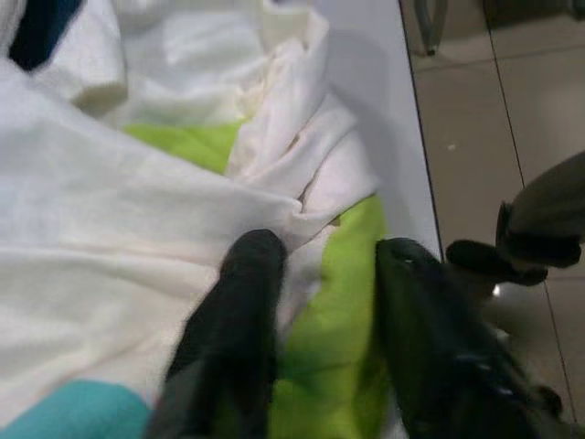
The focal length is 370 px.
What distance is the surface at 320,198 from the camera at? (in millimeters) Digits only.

106

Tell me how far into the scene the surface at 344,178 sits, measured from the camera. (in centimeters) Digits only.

10.8

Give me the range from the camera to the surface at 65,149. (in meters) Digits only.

0.105

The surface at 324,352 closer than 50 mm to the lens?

no

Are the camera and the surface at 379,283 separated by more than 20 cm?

no

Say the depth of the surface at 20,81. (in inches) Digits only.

4.3

